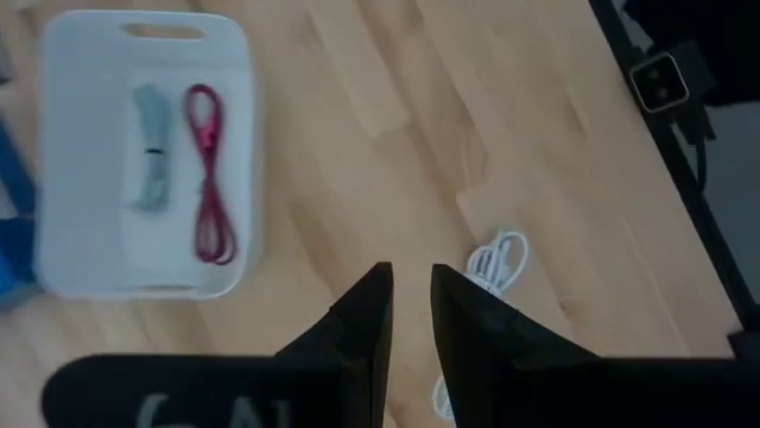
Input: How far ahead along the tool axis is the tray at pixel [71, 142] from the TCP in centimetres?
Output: 18
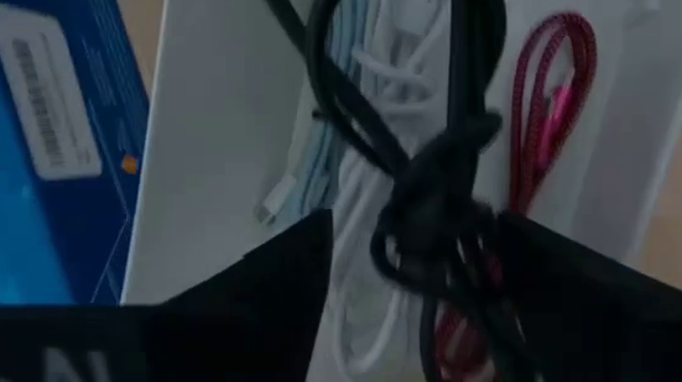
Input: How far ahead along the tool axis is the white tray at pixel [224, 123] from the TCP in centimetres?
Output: 4
